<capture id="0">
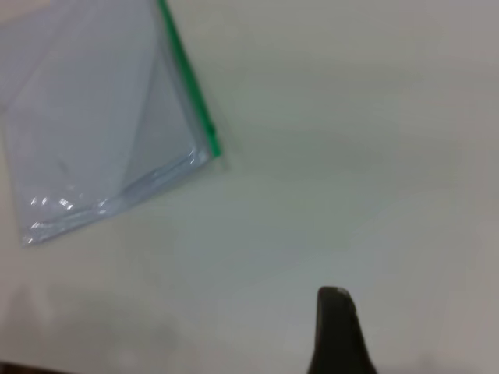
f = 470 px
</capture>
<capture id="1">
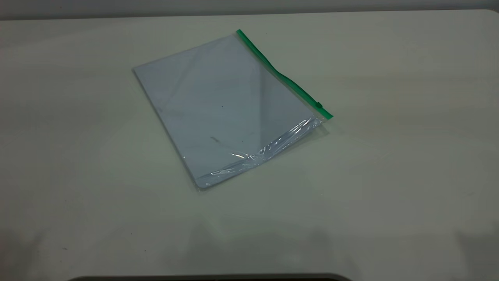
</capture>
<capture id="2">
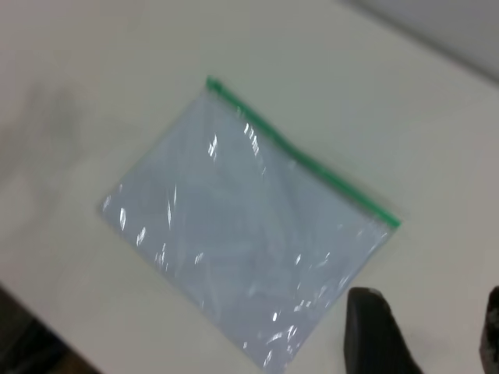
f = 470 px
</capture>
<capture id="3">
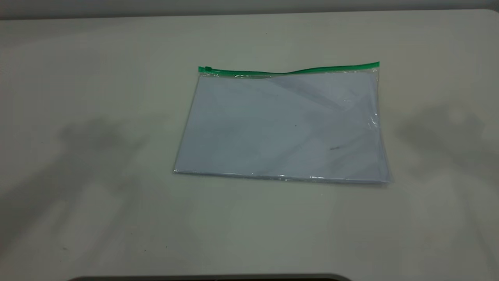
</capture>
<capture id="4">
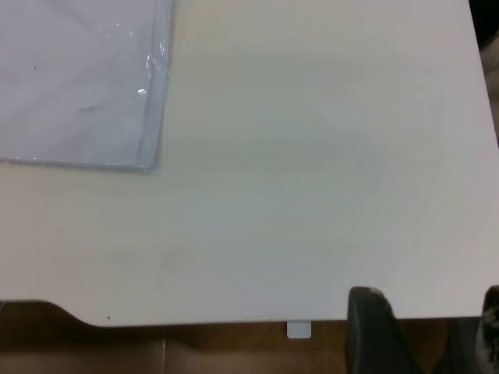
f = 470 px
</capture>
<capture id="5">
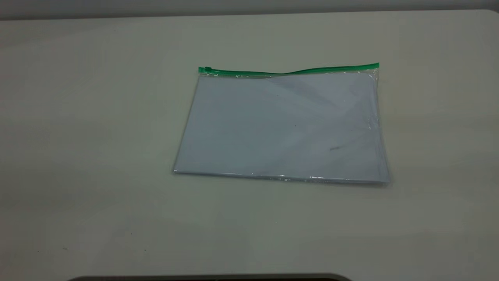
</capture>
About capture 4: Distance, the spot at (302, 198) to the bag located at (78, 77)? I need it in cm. 26.4
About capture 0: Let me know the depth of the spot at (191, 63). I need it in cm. 54.1
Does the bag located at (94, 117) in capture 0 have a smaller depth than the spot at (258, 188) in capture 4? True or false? false
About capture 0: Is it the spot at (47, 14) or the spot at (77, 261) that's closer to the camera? spot at (77, 261)
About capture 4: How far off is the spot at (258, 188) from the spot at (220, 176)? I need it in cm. 4.0
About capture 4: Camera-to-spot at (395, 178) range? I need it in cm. 47.8
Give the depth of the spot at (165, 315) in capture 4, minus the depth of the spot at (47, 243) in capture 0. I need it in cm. -7.0
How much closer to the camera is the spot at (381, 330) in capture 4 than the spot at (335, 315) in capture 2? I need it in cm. 46.0
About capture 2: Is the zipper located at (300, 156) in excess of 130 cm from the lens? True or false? false
